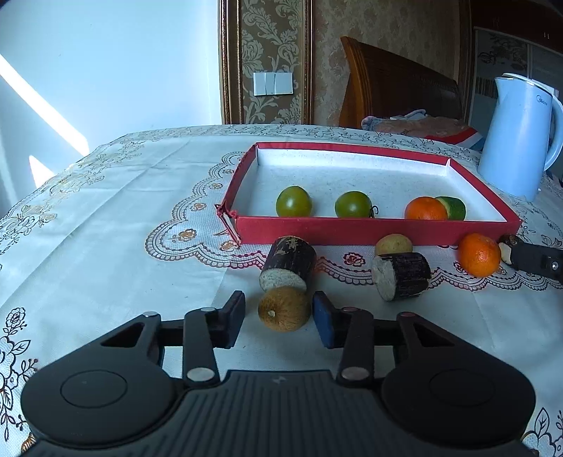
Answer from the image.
depth at the tray at column 426, row 209 = 21.7 cm
the bench at column 123, row 211 depth from viewpoint = 27.5 cm
more distant: pixel column 316, row 335 or pixel column 171, row 141 = pixel column 171, row 141
the small brown round fruit at column 284, row 308 or pixel column 130, row 273 farther away = pixel column 130, row 273
pixel column 325, row 109 depth estimate = 115.4 cm
closer to viewer pixel column 348, row 132 vs pixel column 152, row 82 = pixel column 348, row 132
pixel column 315, row 37 camera distance = 92.1 cm
measured distance the small brown round fruit at column 284, row 308 to the tray at column 426, row 209 = 16.7 cm
